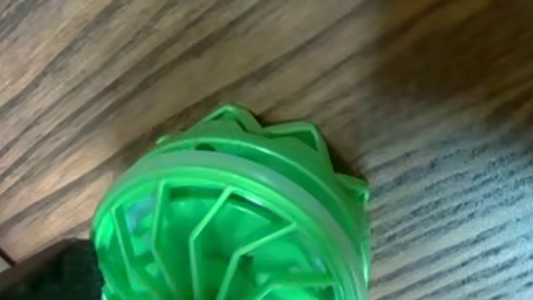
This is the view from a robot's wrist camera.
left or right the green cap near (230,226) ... left
